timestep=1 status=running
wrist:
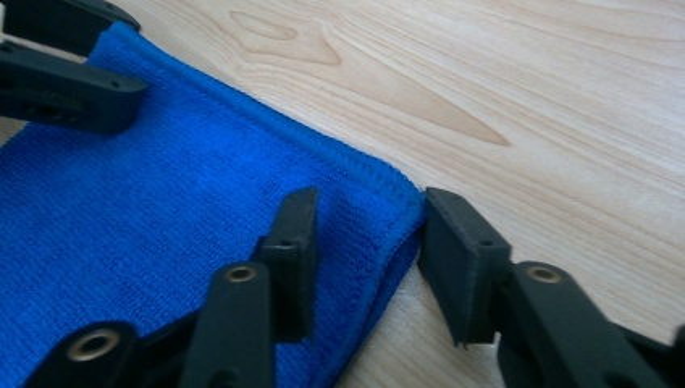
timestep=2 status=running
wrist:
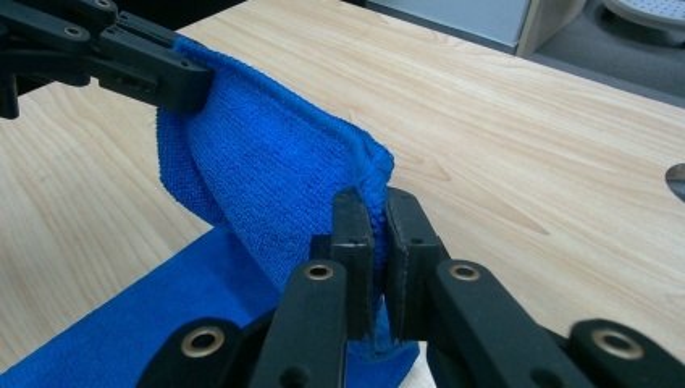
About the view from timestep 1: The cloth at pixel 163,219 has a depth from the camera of 102 mm.
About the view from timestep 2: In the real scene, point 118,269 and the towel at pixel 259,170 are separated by 165 mm, point to point.
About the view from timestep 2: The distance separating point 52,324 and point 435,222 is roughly 243 mm.
